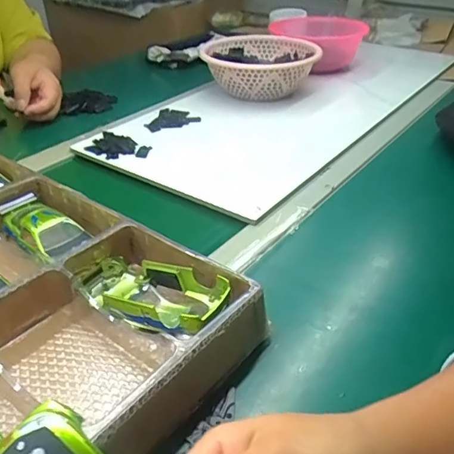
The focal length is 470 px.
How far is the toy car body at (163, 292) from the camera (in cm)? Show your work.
Edges: (78, 273), (222, 309)
True size ≈ 12.1 cm
Size in pixels = √((222 − 78)² + (309 − 273)²) = 148 px
Distance from the camera = focal length × true size ÷ size in pixels = 470 × 12.1 ÷ 148 = 38.4 cm
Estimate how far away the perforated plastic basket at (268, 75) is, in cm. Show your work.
Edges: (199, 56), (322, 56)
True size ≈ 22.1 cm
Size in pixels = 322 − 199 = 123 px
Distance from the camera = focal length × true size ÷ size in pixels = 470 × 22.1 ÷ 123 = 84.4 cm
